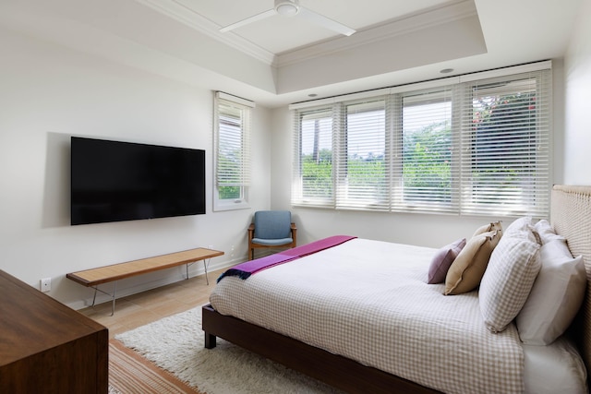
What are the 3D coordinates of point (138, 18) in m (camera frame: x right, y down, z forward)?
(-1.39, -1.57, 2.84)

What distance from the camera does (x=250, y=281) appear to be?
2.14 metres

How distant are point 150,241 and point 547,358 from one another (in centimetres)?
358

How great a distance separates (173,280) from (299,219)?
202 centimetres

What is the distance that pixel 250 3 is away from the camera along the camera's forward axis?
303cm

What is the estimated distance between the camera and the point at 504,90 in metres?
3.46

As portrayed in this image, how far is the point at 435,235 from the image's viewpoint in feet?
12.7

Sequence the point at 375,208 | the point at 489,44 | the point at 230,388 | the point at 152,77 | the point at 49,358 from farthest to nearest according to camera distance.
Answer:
the point at 375,208 > the point at 152,77 > the point at 489,44 > the point at 230,388 > the point at 49,358

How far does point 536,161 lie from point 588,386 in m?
2.68

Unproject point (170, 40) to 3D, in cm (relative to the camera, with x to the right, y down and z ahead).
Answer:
(-120, -151, 310)

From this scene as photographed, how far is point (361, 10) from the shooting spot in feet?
10.5

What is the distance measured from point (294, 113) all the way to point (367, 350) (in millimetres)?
4040

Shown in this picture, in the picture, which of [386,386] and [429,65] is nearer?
[386,386]

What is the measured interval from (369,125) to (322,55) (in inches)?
42.8

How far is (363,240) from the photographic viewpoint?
3.43 m

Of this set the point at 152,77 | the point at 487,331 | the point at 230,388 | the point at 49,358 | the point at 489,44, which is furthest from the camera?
the point at 152,77

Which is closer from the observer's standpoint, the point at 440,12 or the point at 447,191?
the point at 440,12

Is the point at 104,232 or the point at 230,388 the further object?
the point at 104,232

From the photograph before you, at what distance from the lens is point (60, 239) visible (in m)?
2.97

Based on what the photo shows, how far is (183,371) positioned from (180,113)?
2.92 m

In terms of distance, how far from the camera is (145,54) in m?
3.10

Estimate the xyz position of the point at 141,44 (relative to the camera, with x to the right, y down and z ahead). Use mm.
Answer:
(-1374, -1362, 2883)

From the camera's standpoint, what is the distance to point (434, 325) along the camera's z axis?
1.49m
